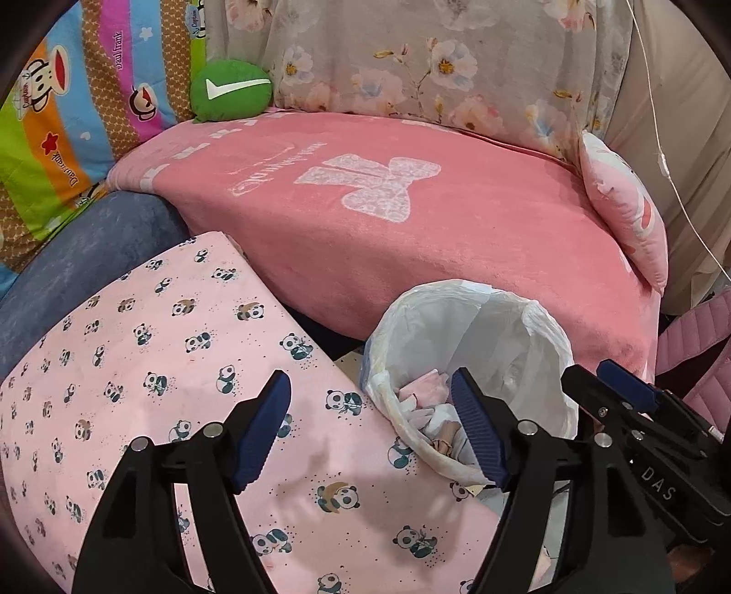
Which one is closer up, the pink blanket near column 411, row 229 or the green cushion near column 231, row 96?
pink blanket
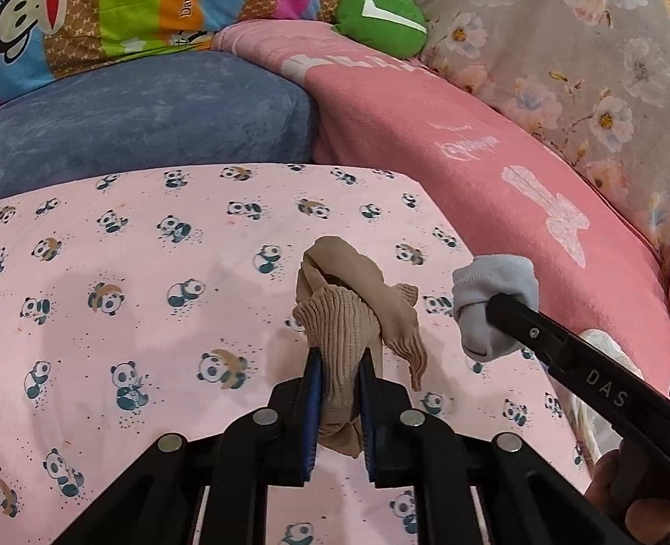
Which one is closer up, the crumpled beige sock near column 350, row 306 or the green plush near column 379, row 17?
crumpled beige sock
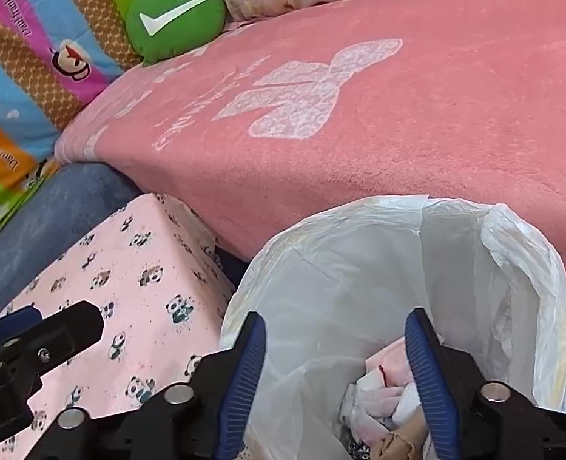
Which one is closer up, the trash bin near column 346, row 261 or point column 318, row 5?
trash bin near column 346, row 261
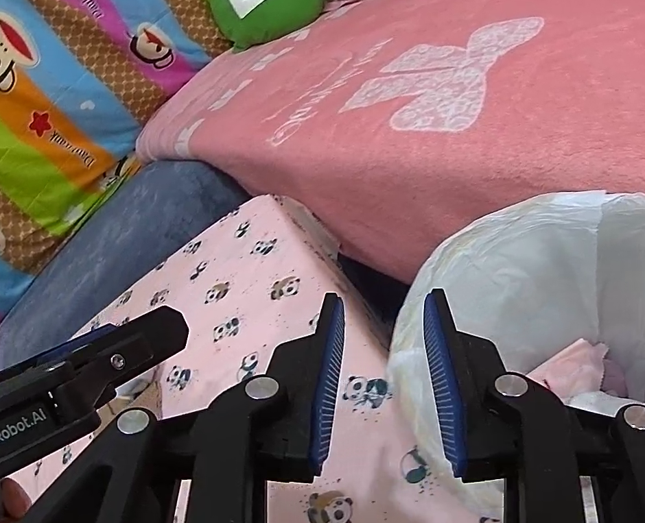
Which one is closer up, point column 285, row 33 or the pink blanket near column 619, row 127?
pink blanket near column 619, row 127
